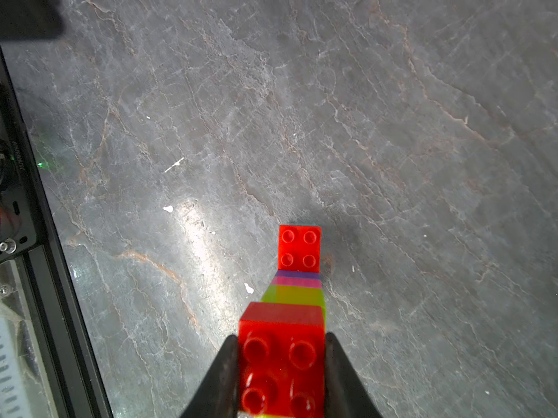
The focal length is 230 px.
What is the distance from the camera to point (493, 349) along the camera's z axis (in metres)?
0.207

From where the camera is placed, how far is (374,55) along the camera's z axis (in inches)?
9.00

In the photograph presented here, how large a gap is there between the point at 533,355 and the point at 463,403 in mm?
72

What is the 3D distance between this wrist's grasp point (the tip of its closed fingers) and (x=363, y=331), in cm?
16.0

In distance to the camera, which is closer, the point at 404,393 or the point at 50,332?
the point at 404,393

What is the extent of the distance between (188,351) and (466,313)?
270 millimetres

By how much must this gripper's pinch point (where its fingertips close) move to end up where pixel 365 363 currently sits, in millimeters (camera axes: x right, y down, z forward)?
(80, 86, 125)

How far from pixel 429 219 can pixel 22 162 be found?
1.471 feet

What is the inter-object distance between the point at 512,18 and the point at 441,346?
288 millimetres

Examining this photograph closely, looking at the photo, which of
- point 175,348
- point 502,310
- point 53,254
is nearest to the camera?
point 502,310

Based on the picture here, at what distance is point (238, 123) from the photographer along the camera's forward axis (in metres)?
0.245

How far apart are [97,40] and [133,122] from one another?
103 mm

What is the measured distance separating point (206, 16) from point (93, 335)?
34.9 cm

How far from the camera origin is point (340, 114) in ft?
0.759

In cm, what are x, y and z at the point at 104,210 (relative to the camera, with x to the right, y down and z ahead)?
(-19.5, 0.1, 26.2)

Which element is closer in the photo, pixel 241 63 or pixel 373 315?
pixel 373 315

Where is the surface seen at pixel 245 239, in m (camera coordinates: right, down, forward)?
(-0.034, 0.029, 0.240)

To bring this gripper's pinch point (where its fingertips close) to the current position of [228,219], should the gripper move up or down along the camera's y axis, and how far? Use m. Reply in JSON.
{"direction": "up", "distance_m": 0.041}

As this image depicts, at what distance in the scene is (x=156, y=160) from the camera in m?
0.256

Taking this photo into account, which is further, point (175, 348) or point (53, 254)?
point (53, 254)

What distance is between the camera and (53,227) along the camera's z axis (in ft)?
0.886

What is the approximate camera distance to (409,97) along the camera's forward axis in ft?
0.731

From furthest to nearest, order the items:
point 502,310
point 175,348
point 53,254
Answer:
point 53,254 > point 175,348 > point 502,310

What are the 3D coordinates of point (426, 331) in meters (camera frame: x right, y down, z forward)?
(0.136, 0.105, 0.214)

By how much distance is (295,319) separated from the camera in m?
0.088

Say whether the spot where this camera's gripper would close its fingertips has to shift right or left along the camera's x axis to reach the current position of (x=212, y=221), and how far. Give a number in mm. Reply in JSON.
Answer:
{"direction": "left", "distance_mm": 70}

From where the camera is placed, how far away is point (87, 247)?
0.264m
